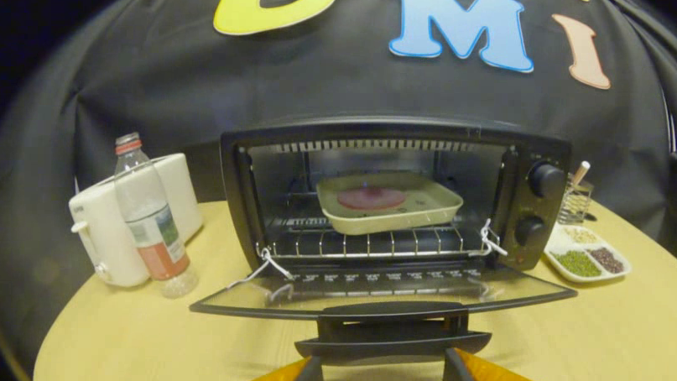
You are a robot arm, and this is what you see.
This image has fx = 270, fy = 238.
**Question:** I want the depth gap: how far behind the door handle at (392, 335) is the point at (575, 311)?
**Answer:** 7 centimetres

